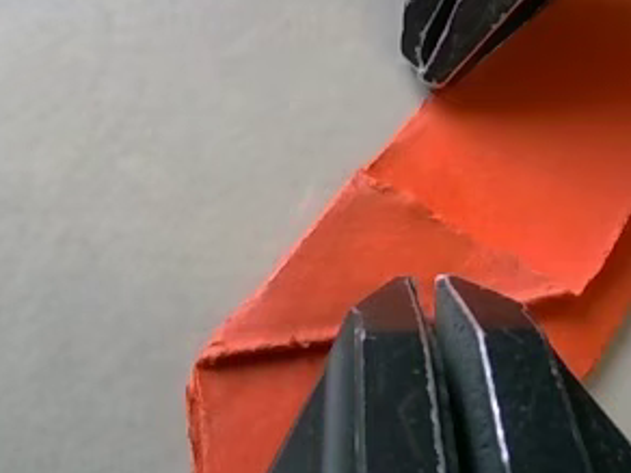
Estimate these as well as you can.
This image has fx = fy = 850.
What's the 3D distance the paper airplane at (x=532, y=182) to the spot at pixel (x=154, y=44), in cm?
5.9 cm

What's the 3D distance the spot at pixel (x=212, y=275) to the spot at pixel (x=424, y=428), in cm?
5.1 cm

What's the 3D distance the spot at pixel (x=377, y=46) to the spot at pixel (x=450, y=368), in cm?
6.3 cm

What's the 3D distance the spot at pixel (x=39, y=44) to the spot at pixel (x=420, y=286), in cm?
6.8 cm

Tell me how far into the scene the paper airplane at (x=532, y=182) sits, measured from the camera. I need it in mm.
113 mm

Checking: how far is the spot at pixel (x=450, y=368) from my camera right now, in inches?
3.0 in

